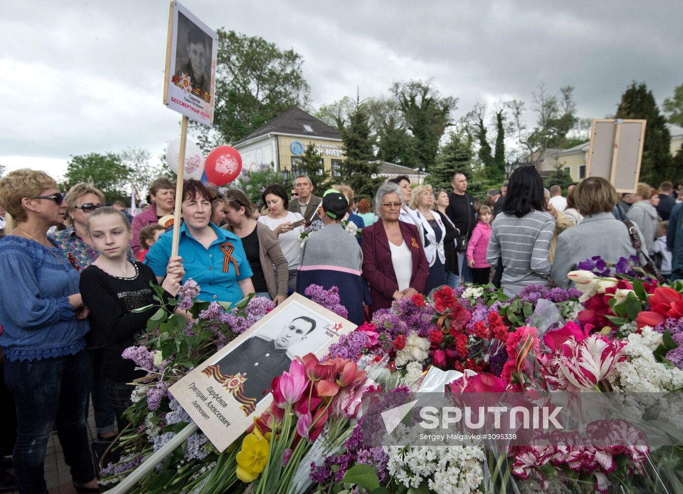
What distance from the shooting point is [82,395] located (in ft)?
8.52

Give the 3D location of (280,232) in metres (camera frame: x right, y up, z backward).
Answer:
(-0.71, 0.16, -4.44)

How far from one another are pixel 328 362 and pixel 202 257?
5.49 feet

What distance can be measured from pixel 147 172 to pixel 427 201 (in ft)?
167

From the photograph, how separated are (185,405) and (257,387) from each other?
23cm

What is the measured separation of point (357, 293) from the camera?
10.6 feet

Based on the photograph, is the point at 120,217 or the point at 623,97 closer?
the point at 120,217

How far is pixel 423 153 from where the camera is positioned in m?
40.4

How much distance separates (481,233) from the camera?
6105 millimetres

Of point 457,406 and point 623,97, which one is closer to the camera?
point 457,406

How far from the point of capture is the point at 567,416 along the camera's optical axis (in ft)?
2.77

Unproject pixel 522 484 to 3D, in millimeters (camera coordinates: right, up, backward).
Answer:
(381, -498, -798)

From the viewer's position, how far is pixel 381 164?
25.8m

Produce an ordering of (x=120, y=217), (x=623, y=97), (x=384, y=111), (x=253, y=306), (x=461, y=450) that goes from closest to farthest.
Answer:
(x=461, y=450)
(x=253, y=306)
(x=120, y=217)
(x=623, y=97)
(x=384, y=111)

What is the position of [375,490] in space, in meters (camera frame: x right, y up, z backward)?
(0.07, -0.53, -0.83)

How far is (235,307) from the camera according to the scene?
160 centimetres

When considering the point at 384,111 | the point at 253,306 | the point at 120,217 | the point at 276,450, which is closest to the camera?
the point at 276,450

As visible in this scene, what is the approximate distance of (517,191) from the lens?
10.2 feet

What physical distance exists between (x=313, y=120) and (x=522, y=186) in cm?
3207

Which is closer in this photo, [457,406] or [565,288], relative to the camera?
[457,406]

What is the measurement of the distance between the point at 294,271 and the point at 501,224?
2264 millimetres

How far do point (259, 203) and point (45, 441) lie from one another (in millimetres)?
15461

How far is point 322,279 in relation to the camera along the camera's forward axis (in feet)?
10.4
